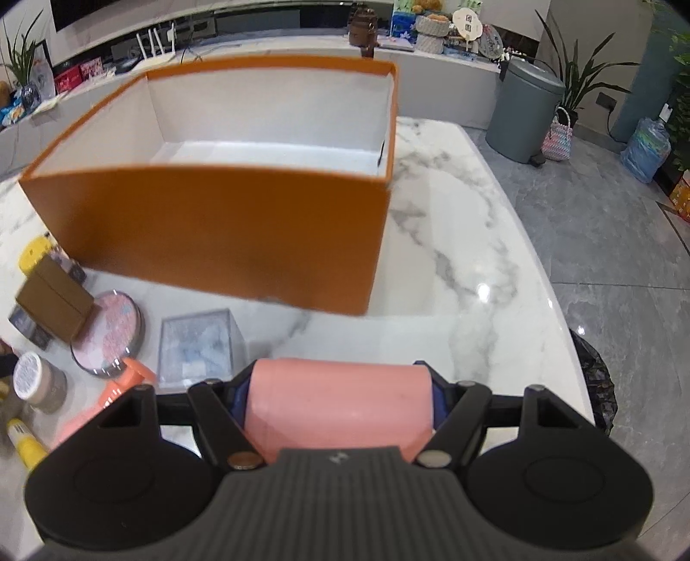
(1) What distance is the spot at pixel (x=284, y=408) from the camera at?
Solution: 103 millimetres
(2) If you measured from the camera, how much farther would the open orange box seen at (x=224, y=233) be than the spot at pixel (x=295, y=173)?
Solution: 41 millimetres
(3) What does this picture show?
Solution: A black gripper holds a rounded pink object over a white marble-patterned table with an open box and assorted small items, with a grey tiled floor and potted plants beyond.
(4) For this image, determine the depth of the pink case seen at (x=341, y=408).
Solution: 104 millimetres
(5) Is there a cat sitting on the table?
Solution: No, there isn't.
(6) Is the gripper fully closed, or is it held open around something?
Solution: Held open around an object
